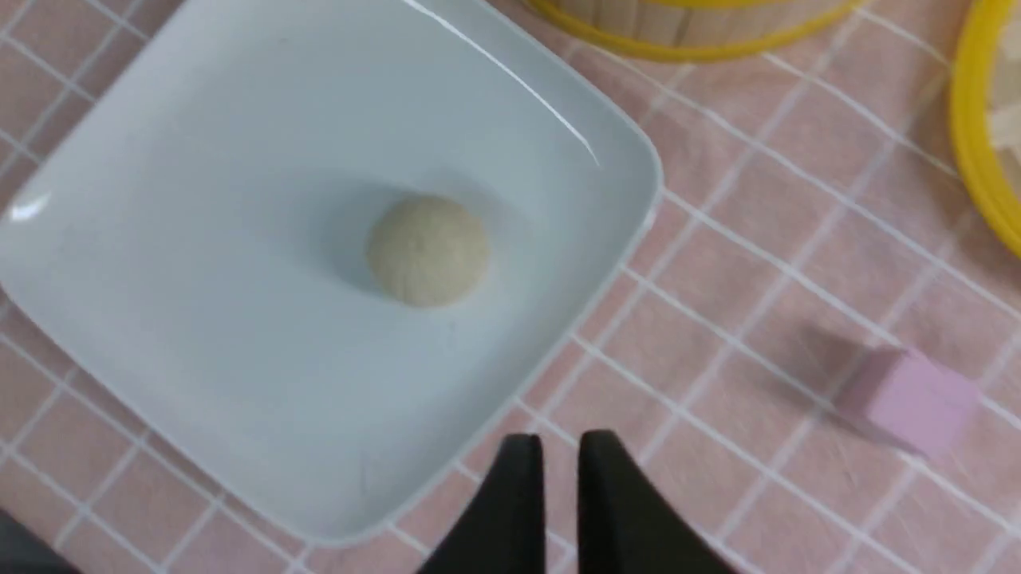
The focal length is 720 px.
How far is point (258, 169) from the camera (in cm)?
35.3
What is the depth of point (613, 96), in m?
0.34
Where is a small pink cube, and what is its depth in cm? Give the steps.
Location: (909, 401)
Edges: (886, 441), (930, 359)
Size in pixels = √((930 - 886)² + (441 - 359)²) = 93 px
Real size ≈ 3.6 cm
Depth = focal length × real size / size in pixels = 720 × 3.6 / 93 = 27.9 cm
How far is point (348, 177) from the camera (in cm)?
34.8
